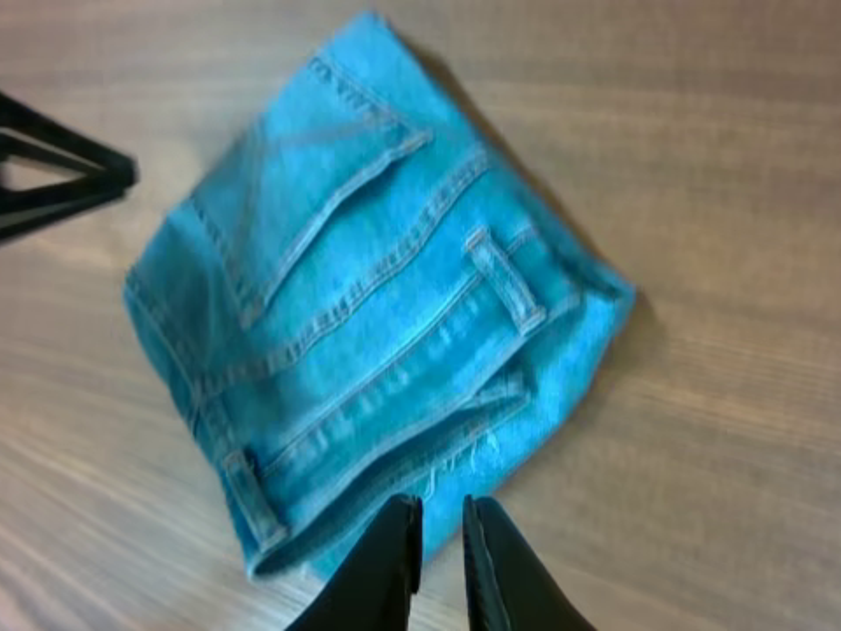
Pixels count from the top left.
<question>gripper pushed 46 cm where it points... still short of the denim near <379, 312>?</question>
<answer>No.</answer>
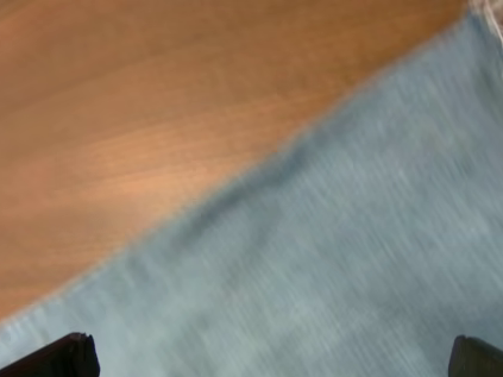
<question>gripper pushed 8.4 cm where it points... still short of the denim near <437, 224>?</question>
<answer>No.</answer>
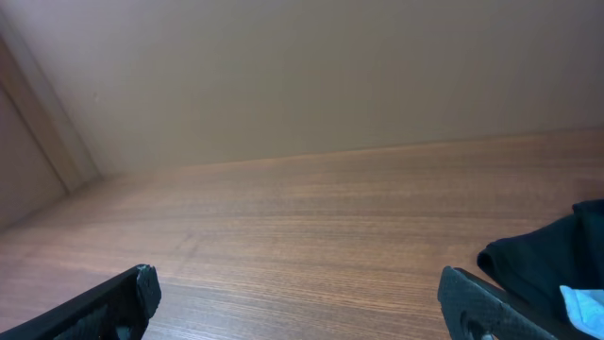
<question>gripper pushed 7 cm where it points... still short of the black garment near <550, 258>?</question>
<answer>Yes.</answer>
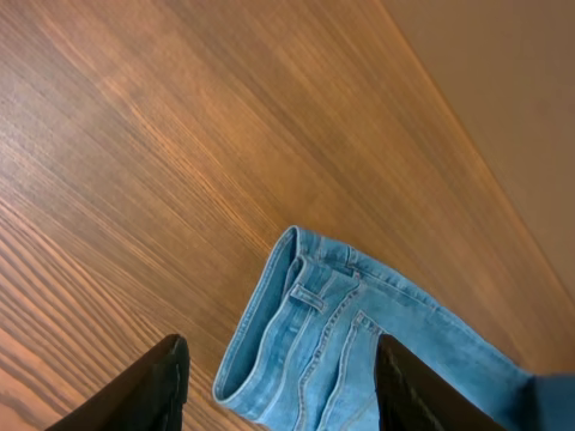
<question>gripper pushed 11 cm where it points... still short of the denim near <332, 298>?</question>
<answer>Yes.</answer>
